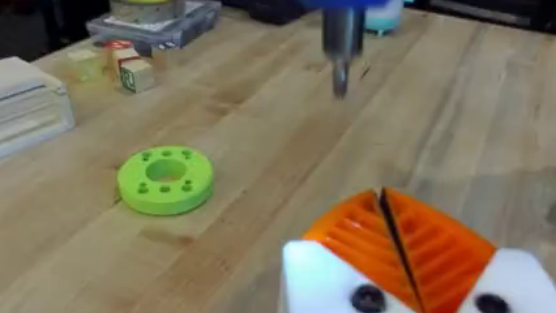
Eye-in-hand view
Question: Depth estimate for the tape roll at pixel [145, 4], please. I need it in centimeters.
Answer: 70.4 cm

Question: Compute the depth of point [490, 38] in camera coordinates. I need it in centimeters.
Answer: 83.4 cm

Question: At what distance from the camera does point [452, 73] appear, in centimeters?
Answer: 70.2 cm

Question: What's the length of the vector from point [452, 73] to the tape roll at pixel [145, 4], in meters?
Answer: 0.457 m

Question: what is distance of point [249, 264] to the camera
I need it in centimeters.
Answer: 37.5 cm

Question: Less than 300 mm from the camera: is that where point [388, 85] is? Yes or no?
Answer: No

